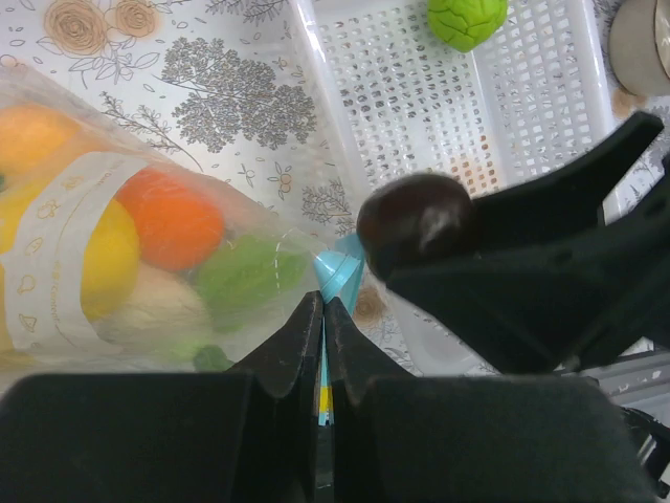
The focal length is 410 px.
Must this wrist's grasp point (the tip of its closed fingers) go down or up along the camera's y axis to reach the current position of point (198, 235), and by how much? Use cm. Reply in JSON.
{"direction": "up", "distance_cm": 3.1}

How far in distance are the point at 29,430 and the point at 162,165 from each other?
0.29 meters

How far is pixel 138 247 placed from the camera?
25.5 centimetres

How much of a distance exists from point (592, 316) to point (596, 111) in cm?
29.8

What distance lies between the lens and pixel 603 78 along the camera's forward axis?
1.178ft

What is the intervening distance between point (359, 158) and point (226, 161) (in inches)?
4.96

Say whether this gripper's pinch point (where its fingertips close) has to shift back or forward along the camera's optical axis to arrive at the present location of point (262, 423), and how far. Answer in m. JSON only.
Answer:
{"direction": "back", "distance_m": 0.111}

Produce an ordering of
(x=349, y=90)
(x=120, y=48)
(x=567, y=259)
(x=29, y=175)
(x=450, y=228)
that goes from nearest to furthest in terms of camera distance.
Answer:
1. (x=567, y=259)
2. (x=450, y=228)
3. (x=29, y=175)
4. (x=120, y=48)
5. (x=349, y=90)

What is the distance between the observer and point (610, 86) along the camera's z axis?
515mm

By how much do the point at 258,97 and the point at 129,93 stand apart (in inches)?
3.92

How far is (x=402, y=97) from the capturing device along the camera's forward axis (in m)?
0.40

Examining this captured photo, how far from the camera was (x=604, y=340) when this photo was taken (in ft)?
0.51

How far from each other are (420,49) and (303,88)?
13.1 cm

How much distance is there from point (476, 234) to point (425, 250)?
38mm

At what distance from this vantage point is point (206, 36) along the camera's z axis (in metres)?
0.33

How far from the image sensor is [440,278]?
18.4 cm

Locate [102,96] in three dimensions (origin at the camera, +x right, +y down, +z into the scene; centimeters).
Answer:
(-16.7, -11.7, 30.1)

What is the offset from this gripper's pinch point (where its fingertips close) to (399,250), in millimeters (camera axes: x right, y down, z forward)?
(36, -20, 48)

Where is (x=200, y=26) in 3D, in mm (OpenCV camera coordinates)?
(-100, -182, 323)

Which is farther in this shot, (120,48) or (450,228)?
(120,48)

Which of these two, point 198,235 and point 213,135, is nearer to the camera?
point 198,235

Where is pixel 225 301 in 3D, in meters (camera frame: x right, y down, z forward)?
(-0.066, 0.030, 0.270)

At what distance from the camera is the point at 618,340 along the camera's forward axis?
0.511 feet

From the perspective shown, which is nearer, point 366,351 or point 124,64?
point 366,351

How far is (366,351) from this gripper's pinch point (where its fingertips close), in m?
0.06

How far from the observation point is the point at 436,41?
40.3 centimetres

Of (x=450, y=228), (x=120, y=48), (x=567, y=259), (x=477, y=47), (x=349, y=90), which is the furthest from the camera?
(x=477, y=47)
